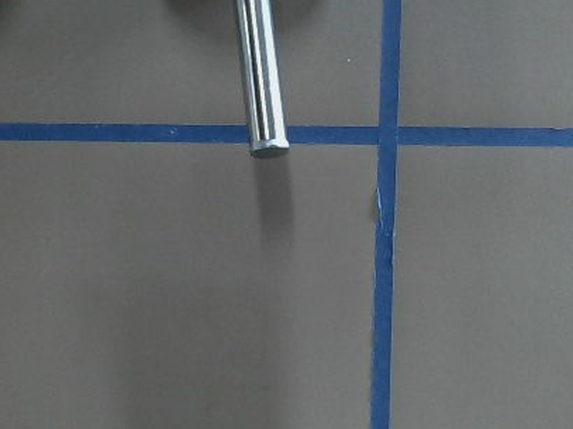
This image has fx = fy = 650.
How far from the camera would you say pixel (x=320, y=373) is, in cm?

34.7 cm, roughly.

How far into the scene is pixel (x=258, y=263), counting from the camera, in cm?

35.3 cm from the camera.

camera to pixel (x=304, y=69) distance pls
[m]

0.357 m or so.

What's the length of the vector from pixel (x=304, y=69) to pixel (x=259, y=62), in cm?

5.5 cm or so.

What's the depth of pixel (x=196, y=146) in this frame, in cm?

The depth is 36.0 cm.

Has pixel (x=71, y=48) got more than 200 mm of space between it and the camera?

yep

